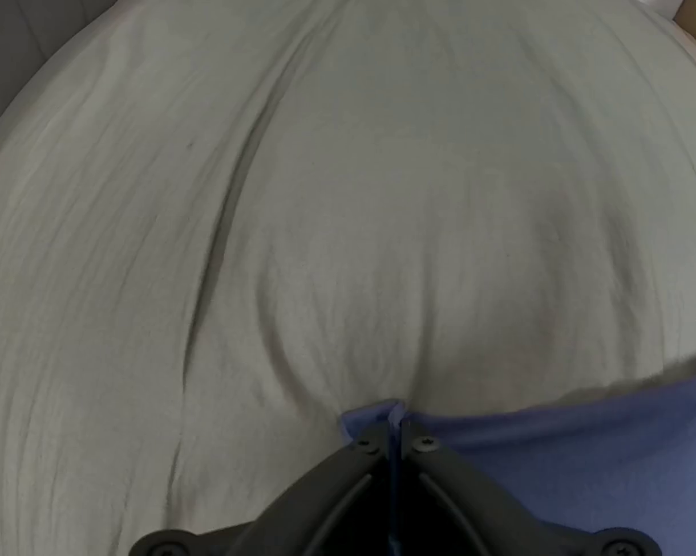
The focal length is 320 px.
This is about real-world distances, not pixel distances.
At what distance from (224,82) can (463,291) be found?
0.577 feet

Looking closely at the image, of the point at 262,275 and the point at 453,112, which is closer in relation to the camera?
the point at 262,275

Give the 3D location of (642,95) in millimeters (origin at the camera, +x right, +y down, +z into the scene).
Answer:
(224, -151, 155)

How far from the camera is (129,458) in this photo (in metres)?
0.087

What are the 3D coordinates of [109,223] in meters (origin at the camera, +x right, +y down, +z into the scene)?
(-0.113, -0.026, 0.127)

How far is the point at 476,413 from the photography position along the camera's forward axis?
0.287ft

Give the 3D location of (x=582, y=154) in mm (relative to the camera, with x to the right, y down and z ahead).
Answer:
(114, -64, 125)

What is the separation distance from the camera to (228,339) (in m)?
0.101

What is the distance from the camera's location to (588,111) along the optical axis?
0.461ft

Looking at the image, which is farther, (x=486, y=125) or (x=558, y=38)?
(x=558, y=38)

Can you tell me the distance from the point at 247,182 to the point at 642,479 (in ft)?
0.667

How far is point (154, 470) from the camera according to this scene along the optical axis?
8.5 centimetres

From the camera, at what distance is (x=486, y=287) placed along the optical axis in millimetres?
102

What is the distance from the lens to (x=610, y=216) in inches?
4.34

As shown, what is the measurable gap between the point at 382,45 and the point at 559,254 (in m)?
0.163

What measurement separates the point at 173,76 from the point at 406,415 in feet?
0.799

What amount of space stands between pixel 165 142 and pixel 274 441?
151 millimetres

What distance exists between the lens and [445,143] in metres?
0.129

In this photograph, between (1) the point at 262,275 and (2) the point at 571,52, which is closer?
(1) the point at 262,275

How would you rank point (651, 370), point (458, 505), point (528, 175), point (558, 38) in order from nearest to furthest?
point (458, 505), point (651, 370), point (528, 175), point (558, 38)

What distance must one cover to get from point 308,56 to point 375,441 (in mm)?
200

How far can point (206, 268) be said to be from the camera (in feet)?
0.369

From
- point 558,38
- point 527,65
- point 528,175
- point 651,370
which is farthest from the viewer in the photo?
point 558,38
